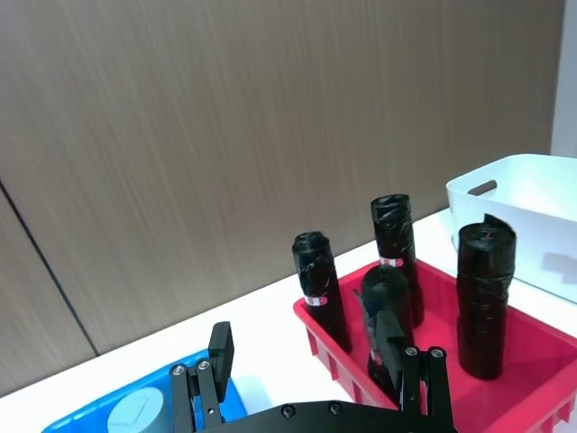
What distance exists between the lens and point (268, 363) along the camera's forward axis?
1.486 feet

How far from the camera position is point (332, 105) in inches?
22.33

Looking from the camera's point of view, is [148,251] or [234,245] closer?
[148,251]

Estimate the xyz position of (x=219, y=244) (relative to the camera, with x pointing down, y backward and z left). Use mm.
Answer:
(51, -558, 111)

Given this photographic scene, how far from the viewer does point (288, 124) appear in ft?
1.796

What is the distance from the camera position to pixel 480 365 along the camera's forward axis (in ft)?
1.170

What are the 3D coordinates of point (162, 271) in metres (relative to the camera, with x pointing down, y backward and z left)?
(0.090, -0.534, 0.192)

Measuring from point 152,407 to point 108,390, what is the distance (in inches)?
7.89

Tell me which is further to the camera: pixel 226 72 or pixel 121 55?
pixel 226 72

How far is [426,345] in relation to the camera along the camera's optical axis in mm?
423

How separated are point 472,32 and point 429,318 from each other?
0.518 m

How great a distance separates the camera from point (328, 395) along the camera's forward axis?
0.392m

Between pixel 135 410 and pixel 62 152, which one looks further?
pixel 62 152

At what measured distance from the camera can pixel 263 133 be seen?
1.755 ft

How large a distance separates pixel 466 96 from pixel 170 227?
1.922 ft

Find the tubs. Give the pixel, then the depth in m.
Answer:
(135, 413), 0.311 m

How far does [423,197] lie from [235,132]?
40.0 cm

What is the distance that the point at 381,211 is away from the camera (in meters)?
0.411
